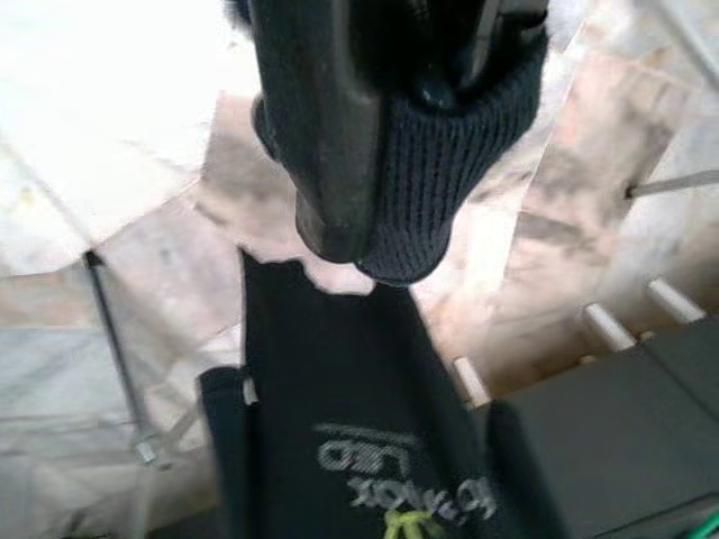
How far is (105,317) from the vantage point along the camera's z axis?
779 mm

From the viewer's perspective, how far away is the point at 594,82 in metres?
0.862

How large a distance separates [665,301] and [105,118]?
1346 mm

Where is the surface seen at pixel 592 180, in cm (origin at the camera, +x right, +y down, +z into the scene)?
(51.5, -19.9, 99.7)

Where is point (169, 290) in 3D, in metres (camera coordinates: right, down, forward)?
(-0.385, 0.039, 0.918)

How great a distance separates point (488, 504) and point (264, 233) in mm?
614

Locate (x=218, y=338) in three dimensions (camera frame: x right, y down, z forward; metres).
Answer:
(-0.319, 0.154, 1.028)

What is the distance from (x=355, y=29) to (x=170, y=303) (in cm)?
96.0

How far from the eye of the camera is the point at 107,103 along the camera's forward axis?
694 mm

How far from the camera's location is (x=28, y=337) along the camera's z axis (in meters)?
0.912

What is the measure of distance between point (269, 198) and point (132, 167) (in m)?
0.233

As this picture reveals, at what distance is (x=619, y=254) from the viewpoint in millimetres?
1161

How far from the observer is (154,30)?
64.9 cm

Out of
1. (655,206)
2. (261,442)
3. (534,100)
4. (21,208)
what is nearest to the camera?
(534,100)

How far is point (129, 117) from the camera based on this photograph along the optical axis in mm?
711

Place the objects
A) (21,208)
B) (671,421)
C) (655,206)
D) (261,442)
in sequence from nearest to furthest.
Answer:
(261,442) < (21,208) < (671,421) < (655,206)

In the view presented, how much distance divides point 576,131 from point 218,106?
692 millimetres

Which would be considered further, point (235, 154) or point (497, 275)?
point (497, 275)

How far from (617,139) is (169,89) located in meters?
0.872

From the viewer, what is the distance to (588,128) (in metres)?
0.918

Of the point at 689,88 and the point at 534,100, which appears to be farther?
the point at 689,88

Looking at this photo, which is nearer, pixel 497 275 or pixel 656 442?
pixel 656 442

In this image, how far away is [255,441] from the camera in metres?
0.426
